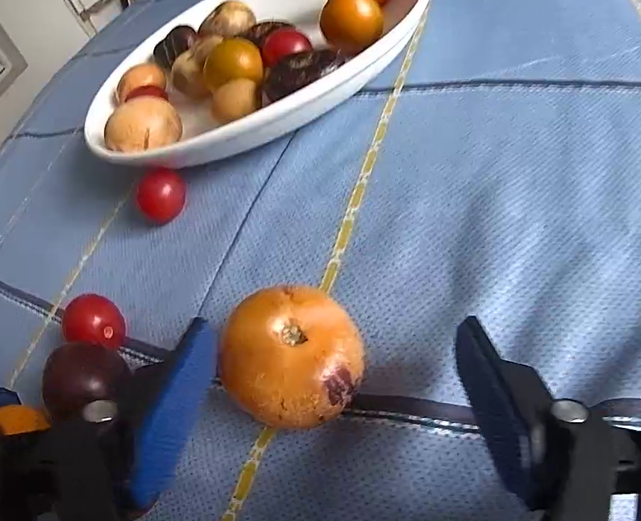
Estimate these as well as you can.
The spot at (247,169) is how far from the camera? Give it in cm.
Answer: Its depth is about 22.5 centimeters.
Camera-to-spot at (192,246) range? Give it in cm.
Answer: About 20.7 centimeters.
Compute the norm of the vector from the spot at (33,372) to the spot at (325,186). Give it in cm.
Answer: They're about 18.7 centimeters apart.
